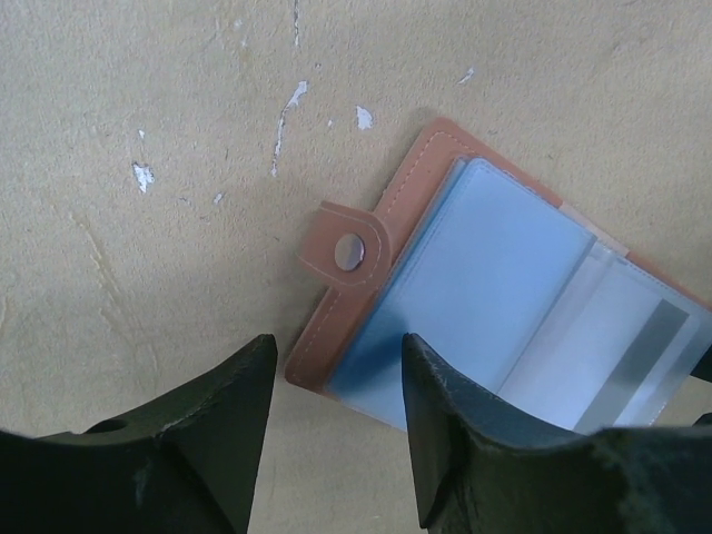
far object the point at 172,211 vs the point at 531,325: The point at 531,325.
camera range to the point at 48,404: 149 mm.
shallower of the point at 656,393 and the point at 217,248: The point at 217,248.
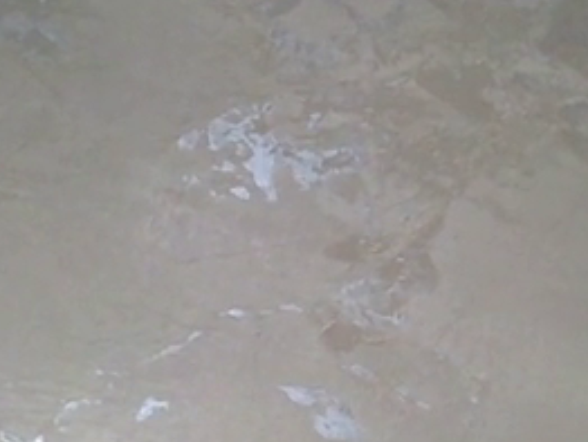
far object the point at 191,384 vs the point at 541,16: The point at 541,16.
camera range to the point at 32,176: 375 mm.
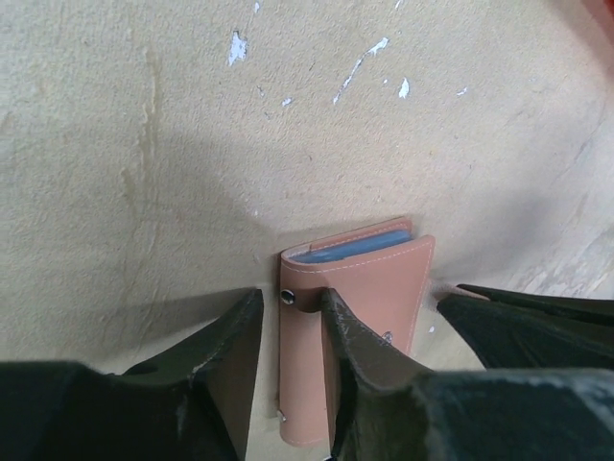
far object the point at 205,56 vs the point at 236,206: The point at 236,206.
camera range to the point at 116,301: 120 mm.
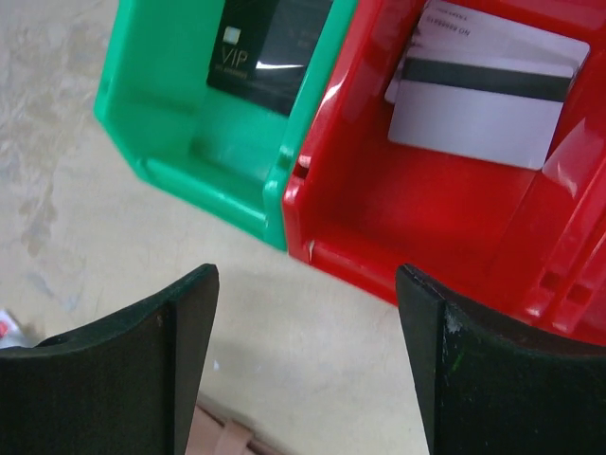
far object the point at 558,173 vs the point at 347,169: The point at 347,169.
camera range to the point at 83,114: 303 mm.
